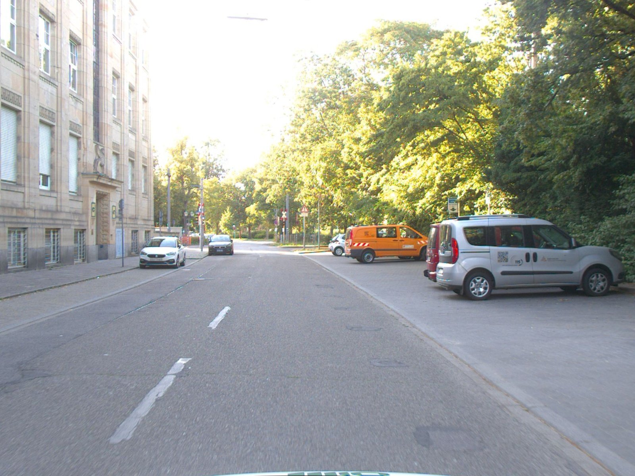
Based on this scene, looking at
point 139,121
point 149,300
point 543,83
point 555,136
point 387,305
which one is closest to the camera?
point 387,305

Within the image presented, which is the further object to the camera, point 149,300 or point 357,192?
point 357,192

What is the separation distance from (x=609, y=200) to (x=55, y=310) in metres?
15.3

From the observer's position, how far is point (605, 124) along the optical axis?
1833cm

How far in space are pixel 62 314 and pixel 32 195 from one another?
43.2 ft

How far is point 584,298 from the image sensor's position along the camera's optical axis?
14172 mm

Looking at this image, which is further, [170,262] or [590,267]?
[170,262]

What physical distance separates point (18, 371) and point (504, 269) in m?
11.0

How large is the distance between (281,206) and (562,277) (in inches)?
2383

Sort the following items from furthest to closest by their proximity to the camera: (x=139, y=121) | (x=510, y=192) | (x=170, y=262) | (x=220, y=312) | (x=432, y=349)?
(x=139, y=121)
(x=170, y=262)
(x=510, y=192)
(x=220, y=312)
(x=432, y=349)

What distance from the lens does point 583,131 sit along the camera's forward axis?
19.8m

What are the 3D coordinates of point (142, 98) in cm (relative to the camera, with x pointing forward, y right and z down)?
(4133, -1138, -860)

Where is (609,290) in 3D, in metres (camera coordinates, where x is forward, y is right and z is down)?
(15.48, 6.99, 1.20)

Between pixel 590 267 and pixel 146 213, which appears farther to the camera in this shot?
pixel 146 213

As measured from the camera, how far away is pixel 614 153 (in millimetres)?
18703

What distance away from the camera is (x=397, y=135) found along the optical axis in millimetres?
27035

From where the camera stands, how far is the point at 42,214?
25146mm

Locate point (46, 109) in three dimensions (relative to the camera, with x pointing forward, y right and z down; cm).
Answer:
(2605, -1111, -504)

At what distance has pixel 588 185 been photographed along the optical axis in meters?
19.8

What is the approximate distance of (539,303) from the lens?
44.3ft

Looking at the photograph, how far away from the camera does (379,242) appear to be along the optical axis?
34.2m

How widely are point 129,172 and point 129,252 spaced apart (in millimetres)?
5169

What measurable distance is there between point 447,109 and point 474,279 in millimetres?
11444
